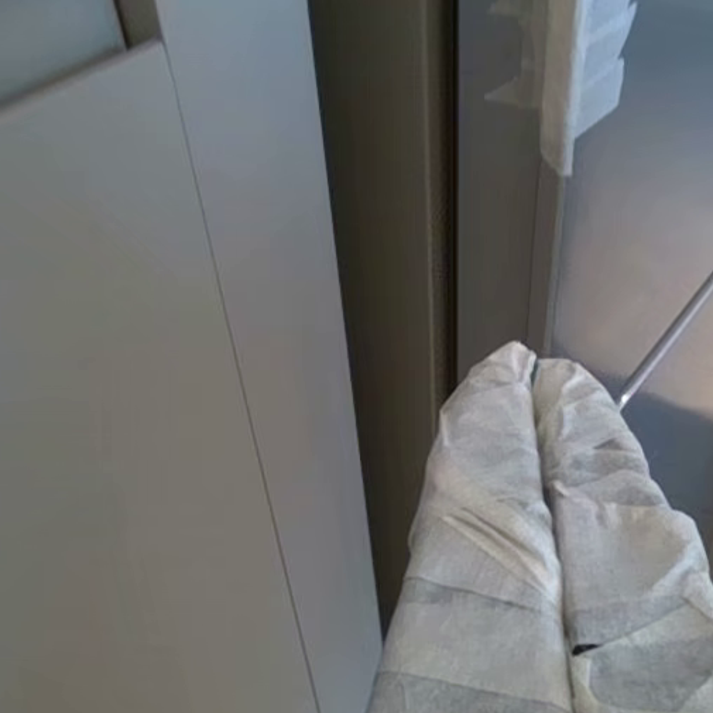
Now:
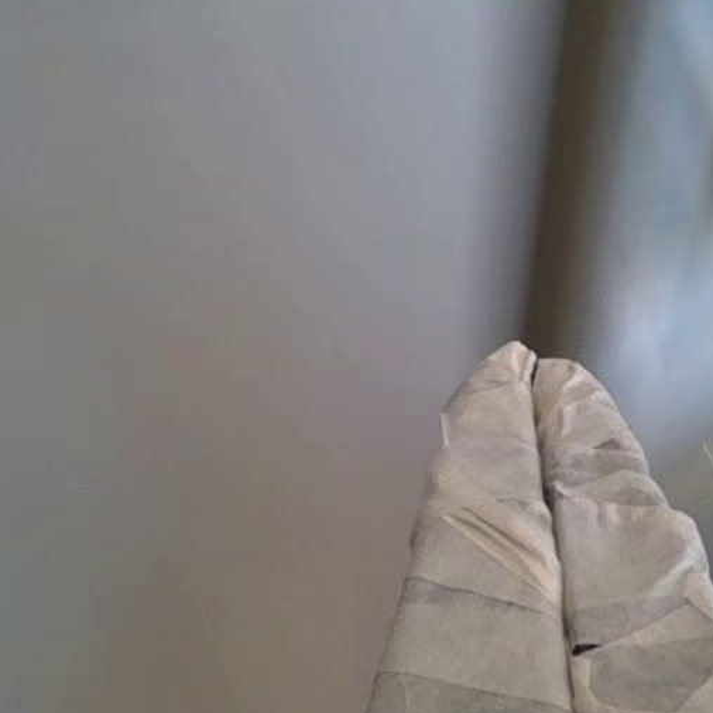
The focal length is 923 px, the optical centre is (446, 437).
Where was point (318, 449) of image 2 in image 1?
[226, 490]
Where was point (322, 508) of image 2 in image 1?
[237, 537]
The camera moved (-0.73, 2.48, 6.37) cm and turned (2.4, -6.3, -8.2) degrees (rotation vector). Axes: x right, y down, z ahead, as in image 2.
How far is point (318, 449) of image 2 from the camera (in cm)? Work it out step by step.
Match in image 1: (226, 490)
Lens distortion: small
With the camera's turn undone = (226, 490) rotated by (-2.4, 6.3, 8.2) degrees = (322, 503)
Shift in y = 503 − 449 = 54 px
Pixels from centre = 503 − 437 = 66 px
Depth = (focal length × move down − pixels from centre × move ahead) / shift = (923 × 2.48 − 66 × 6.37) / 54 = (2289.04 − 420.42) / 54 = 1868.62 / 54 = 34.6 cm
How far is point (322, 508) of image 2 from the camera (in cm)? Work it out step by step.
Match in image 1: (237, 537)
Lens distortion: small
With the camera's turn undone = (237, 537) rotated by (-2.4, 6.3, 8.2) degrees = (326, 551)
Shift in y = 551 − 508 = 43 px
Pixels from centre = 551 − 437 = 114 px
Depth = (focal length × move down − pixels from centre × move ahead) / shift = (923 × 2.48 − 114 × 6.37) / 43 = (2289.04 − 726.18) / 43 = 1562.86 / 43 = 36.3 cm
